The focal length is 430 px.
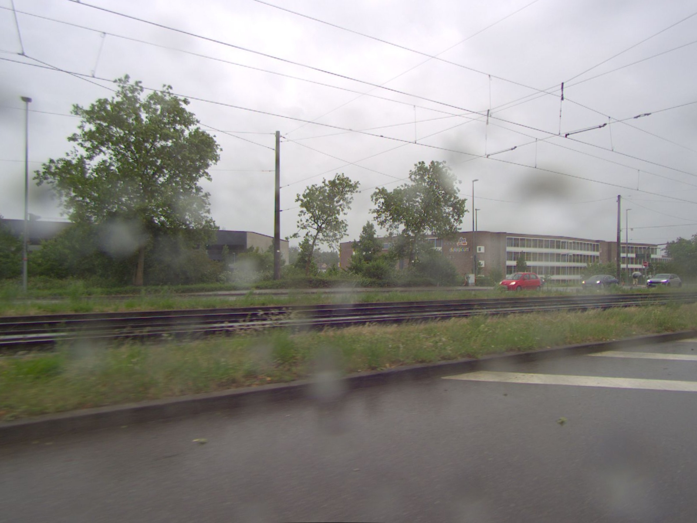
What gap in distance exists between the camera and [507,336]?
718 centimetres

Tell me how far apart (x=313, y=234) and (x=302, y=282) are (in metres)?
3.86

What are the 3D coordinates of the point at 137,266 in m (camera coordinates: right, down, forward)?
(-14.34, 0.36, 28.65)

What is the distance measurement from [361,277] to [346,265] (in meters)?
7.10

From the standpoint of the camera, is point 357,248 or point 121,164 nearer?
point 121,164

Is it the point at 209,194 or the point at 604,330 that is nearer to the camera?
the point at 604,330

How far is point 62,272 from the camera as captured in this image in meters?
32.0

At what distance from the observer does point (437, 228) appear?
37517mm

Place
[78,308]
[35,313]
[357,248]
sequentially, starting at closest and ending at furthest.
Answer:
[35,313] < [78,308] < [357,248]

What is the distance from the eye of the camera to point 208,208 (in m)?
28.6

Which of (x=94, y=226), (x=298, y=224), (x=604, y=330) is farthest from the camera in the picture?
(x=298, y=224)

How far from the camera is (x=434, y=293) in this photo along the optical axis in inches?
718

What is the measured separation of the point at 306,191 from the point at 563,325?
83.3ft

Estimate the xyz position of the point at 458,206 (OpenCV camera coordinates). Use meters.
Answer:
(9.76, -4.68, 38.69)

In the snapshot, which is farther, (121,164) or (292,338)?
(121,164)

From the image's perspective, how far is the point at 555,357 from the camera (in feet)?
23.9

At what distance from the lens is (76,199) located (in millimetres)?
24875

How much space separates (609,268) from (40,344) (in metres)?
78.4

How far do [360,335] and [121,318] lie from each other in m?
6.87

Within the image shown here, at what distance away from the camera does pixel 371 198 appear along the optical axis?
39.8 m

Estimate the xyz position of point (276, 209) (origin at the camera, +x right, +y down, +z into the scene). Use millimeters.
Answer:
(-5528, -3860, 32989)

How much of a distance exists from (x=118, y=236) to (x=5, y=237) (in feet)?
38.7

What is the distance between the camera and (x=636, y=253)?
2425 inches
